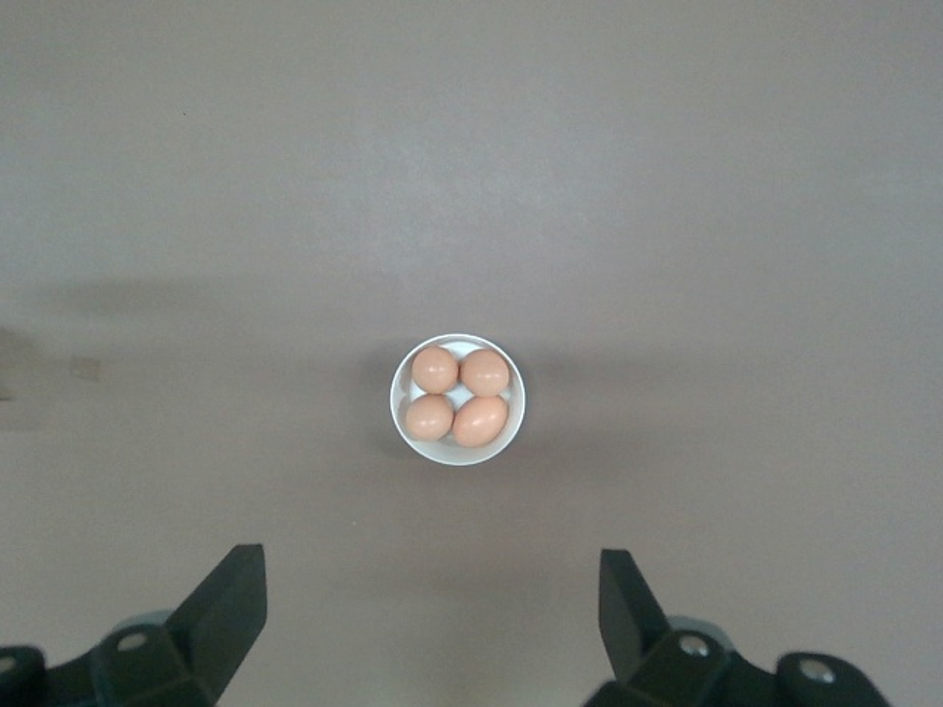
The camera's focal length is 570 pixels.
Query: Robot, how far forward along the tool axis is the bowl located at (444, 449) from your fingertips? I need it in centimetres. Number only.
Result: 34.7
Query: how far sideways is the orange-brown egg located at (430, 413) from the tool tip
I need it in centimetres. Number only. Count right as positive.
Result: -2.4
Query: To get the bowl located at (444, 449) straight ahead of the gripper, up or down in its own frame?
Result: down
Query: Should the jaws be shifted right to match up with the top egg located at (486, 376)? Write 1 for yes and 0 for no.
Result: 1
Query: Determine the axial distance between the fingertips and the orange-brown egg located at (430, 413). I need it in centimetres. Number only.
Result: 33.3
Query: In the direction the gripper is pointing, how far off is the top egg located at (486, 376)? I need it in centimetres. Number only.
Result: 33.0
